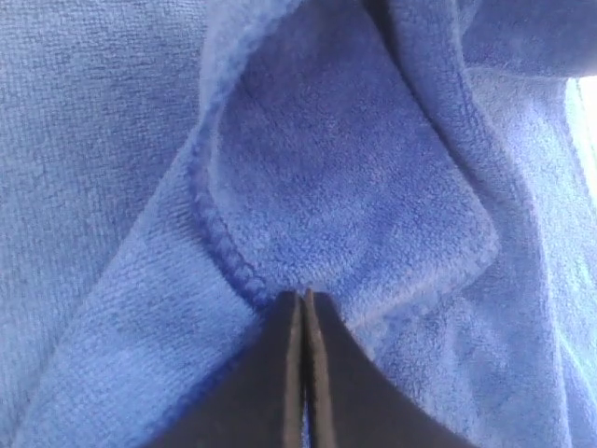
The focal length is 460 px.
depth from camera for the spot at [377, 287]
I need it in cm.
13.5 cm
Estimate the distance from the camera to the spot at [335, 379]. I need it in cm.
7.7 cm
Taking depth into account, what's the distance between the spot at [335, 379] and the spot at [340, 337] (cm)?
1.5 cm
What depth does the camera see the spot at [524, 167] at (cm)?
21.0 cm
